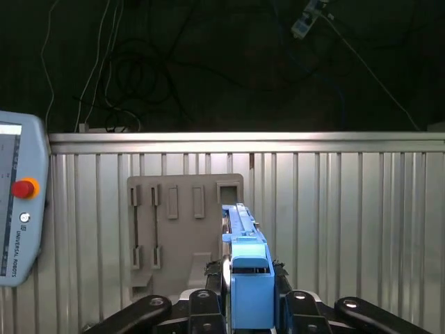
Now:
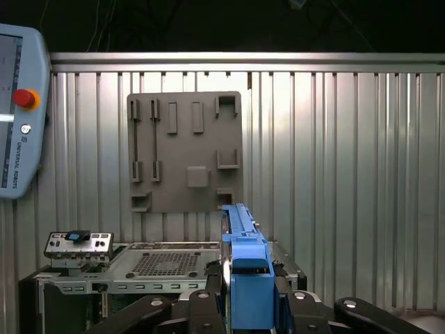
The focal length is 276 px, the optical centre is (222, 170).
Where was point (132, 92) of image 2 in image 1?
[132, 175]
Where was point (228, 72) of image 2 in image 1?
[230, 153]
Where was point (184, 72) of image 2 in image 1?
[185, 153]
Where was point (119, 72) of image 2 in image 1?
[119, 153]
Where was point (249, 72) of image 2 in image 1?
[252, 153]
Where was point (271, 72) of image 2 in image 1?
[274, 153]
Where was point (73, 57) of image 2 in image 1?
[72, 138]
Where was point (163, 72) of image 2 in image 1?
[163, 153]
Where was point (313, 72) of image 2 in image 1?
[317, 152]
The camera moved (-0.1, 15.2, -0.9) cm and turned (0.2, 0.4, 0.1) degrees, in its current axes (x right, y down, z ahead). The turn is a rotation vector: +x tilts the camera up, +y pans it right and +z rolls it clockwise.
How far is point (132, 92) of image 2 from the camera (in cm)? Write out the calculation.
In image 1: (132, 175)
Lens distortion: small
Without the rotation = (132, 175) rotated by (-0.2, -0.4, -0.1) degrees = (130, 176)
Shift in y = 176 - 92 = 84 px
Pixels from centre = 176 - 170 = 6 px
Depth = (focal length * move down - pixels from centre * move ahead) / shift = (276 * 15.2 - 6 * (-0.9)) / 84 = (4195.2 - (-5.4)) / 84 = 4200.6 / 84 = 50.0 cm
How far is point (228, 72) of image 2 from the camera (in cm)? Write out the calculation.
In image 1: (230, 153)
Lens distortion: small
Without the rotation = (230, 153) rotated by (-0.2, -0.4, -0.1) degrees = (228, 154)
Shift in y = 154 - 72 = 82 px
Pixels from centre = 154 - 170 = -16 px
Depth = (focal length * move down - pixels from centre * move ahead) / shift = (276 * 15.2 - (-16) * (-0.9)) / 82 = (4195.2 - 14.4) / 82 = 4180.8 / 82 = 51.0 cm
